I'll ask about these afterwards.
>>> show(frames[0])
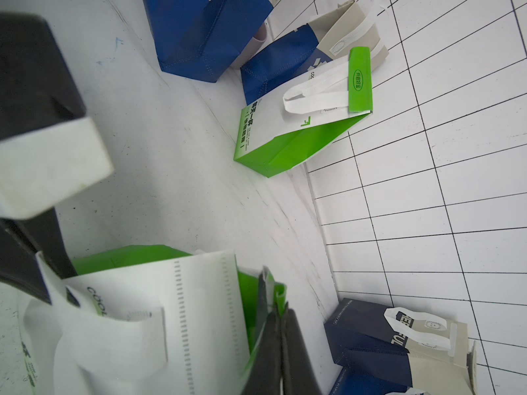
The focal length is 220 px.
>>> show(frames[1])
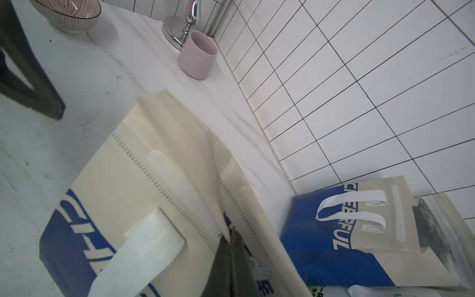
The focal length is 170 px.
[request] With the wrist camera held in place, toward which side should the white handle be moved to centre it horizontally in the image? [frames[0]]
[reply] Left.
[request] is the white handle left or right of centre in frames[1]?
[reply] Right.
